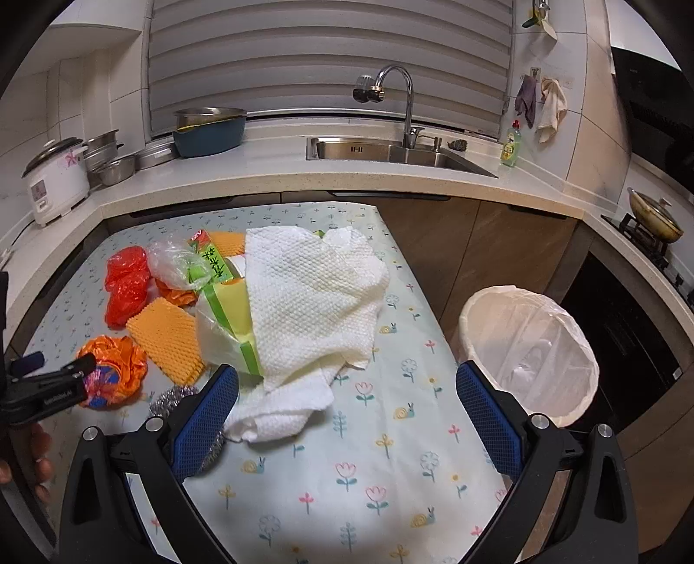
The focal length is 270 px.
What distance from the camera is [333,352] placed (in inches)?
8.99

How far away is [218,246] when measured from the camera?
0.34 metres

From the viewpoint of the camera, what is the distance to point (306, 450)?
0.19 metres

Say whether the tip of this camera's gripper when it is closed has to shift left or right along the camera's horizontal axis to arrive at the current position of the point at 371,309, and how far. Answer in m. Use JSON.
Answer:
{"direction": "right", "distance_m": 0.022}

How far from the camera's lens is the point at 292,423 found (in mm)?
172

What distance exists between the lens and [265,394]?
202 mm

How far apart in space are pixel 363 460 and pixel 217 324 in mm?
157

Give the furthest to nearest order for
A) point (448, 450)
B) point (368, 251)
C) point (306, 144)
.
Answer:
point (306, 144) → point (368, 251) → point (448, 450)

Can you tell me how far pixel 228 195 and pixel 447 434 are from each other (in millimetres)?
577

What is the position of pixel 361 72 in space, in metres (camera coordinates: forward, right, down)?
(0.828, 0.055, -0.892)

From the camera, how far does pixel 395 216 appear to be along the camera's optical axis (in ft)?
2.06

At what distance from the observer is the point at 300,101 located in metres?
0.89

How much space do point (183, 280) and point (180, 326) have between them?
0.05 meters

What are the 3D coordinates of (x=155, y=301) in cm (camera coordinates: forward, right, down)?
(27.4, -24.1, 1.3)

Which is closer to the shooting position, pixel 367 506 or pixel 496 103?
pixel 367 506

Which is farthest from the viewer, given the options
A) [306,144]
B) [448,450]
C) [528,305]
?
[306,144]

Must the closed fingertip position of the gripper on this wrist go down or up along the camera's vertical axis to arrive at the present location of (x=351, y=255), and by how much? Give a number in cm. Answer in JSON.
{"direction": "up", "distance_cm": 7.1}

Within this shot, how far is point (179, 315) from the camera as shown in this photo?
25.4cm

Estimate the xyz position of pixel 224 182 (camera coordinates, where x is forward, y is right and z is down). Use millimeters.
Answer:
(499, -265, -232)

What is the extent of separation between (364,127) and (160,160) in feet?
2.62

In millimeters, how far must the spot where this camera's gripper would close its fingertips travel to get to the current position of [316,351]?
84

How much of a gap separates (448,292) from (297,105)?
93.6 centimetres

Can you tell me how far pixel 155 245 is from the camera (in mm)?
269

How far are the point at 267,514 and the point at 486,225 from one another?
30.90 inches

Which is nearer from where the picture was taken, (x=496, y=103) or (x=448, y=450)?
(x=448, y=450)

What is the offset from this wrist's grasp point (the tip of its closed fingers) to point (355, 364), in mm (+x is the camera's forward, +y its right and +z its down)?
(118, 5, 32)

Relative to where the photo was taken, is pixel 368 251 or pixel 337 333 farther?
pixel 368 251
